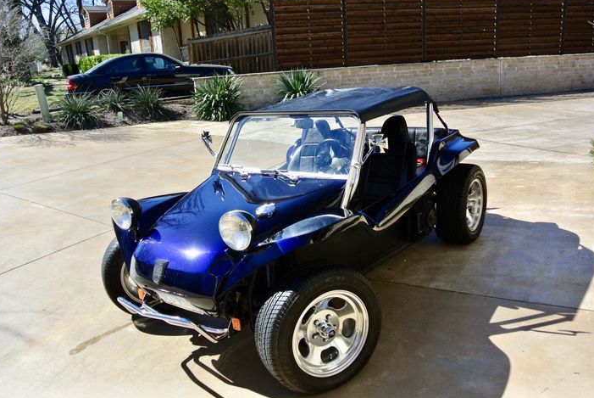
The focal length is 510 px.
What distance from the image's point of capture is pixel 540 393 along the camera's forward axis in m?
2.64

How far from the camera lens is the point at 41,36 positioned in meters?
15.0

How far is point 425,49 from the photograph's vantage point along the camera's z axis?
1494 centimetres

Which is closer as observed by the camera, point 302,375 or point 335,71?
point 302,375

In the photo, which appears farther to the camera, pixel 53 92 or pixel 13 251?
pixel 53 92

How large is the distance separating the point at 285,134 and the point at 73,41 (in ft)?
141

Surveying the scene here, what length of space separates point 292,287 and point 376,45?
42.6ft

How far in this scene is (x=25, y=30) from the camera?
13.4 metres

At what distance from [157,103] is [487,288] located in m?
11.0

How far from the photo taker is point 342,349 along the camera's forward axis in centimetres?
290

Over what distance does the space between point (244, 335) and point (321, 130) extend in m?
1.54

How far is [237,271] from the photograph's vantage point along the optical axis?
2.74m

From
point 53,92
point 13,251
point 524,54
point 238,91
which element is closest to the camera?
point 13,251

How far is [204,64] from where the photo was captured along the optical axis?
14858 mm

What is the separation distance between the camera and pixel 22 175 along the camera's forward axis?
8.09m

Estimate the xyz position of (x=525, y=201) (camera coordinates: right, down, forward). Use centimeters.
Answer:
(254, 3, 566)

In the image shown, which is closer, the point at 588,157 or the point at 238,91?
the point at 588,157

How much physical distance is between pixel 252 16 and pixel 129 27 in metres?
12.0

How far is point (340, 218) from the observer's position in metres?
3.07

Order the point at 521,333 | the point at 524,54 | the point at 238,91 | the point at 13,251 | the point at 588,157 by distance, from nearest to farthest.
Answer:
1. the point at 521,333
2. the point at 13,251
3. the point at 588,157
4. the point at 238,91
5. the point at 524,54

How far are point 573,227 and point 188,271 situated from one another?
3757mm

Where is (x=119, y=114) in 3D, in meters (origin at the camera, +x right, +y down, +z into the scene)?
(-4.38, -2.07, 12.66)

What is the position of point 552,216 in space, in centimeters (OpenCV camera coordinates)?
(257, 18, 512)
